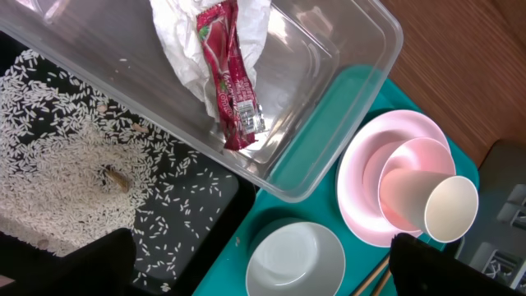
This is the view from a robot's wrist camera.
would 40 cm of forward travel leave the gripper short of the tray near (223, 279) no
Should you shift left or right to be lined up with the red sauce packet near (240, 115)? left
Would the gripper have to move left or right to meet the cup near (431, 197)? right
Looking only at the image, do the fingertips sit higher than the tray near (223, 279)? yes
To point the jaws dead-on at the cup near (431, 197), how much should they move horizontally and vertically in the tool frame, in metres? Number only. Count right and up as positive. [0.178, -0.097]
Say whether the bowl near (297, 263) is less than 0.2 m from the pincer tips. no
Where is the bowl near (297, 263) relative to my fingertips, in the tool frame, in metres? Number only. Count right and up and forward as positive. [0.043, -0.213, 0.174]
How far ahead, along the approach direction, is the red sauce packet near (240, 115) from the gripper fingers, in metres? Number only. 0.184
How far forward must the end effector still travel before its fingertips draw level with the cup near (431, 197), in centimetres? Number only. 15.9
